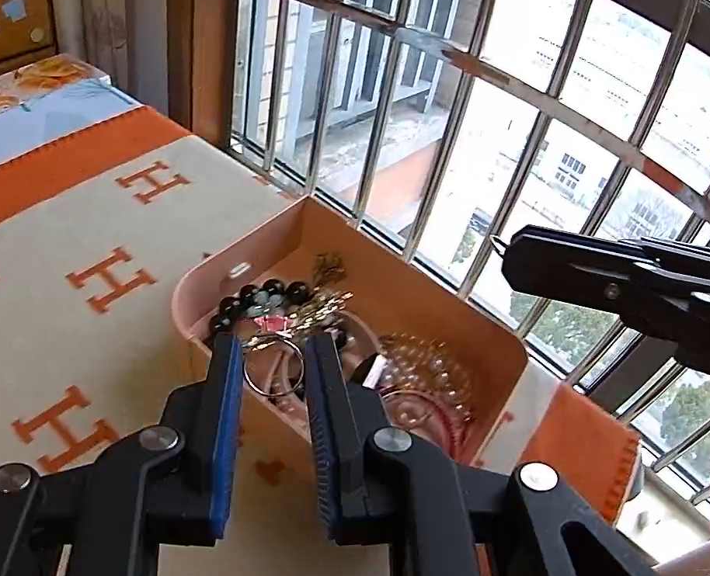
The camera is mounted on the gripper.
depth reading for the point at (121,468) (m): 0.068
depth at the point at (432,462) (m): 0.078
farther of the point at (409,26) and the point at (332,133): point at (332,133)
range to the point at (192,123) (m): 0.885
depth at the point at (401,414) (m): 0.266
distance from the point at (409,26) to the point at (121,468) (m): 0.660
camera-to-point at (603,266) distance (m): 0.138
